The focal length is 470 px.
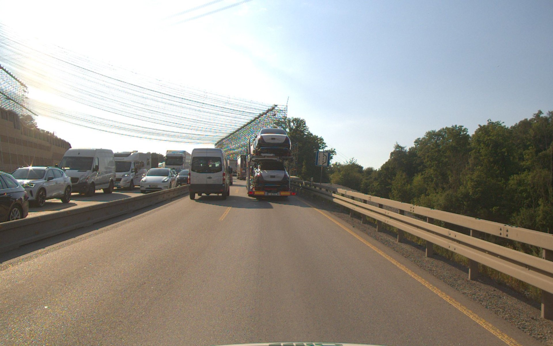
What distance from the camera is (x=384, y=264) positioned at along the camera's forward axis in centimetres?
800

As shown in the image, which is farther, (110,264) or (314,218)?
(314,218)

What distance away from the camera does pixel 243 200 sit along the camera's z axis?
23.9 meters

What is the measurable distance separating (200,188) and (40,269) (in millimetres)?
16361

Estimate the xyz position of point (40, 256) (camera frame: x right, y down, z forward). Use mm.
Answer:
(-4235, 1439, 8175)

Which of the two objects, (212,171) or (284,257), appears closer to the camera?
(284,257)

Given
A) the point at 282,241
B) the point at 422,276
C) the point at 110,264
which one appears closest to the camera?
the point at 422,276

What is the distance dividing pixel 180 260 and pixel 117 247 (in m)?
2.02

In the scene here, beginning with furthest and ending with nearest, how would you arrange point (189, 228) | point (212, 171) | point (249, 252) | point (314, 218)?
point (212, 171), point (314, 218), point (189, 228), point (249, 252)

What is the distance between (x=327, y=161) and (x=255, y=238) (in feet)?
55.5

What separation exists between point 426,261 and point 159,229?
6.85 m

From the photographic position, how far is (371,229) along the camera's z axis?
520 inches

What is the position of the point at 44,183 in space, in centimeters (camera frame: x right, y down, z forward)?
(-942, 52, 1854)

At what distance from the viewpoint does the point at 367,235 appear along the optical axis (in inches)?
461

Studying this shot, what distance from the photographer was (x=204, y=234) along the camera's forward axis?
36.9 ft

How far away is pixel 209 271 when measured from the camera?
23.1ft

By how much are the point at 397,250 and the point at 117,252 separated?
215 inches

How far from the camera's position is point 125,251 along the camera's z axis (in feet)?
28.4

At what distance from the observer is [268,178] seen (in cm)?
2408

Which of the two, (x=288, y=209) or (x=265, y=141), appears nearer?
(x=288, y=209)

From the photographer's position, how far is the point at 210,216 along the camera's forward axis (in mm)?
15787

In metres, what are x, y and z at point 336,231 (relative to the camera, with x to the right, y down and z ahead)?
(1.46, 1.55, 12.32)

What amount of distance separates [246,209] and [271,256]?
10.0 metres
